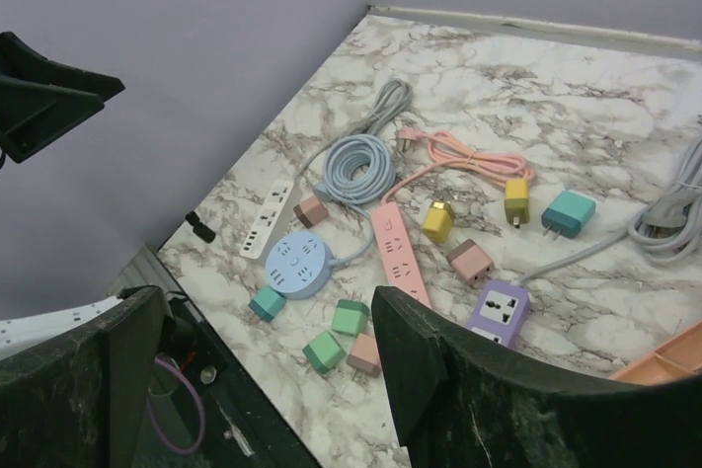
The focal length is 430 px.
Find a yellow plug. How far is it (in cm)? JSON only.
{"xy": [437, 224], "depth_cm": 57.1}
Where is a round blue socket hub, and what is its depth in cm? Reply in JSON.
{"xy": [298, 269], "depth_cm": 66.5}
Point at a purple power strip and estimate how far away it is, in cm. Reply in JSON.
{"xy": [496, 321], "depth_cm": 48.6}
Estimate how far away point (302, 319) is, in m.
0.653
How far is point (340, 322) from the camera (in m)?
0.590
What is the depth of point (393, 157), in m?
0.716
